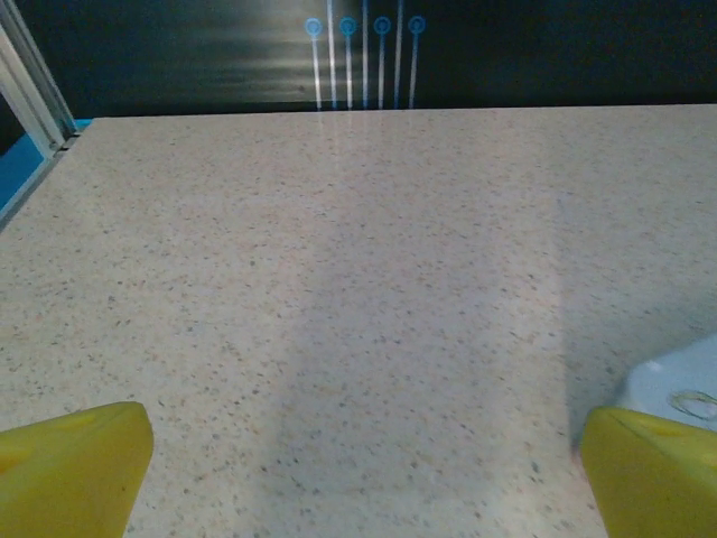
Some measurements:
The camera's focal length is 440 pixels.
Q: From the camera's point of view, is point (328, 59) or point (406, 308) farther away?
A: point (328, 59)
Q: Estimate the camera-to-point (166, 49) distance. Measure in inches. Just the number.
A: 18.8
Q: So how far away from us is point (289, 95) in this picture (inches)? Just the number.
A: 20.4
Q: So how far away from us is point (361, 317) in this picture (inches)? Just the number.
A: 11.9
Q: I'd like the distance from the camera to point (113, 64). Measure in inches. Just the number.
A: 19.2
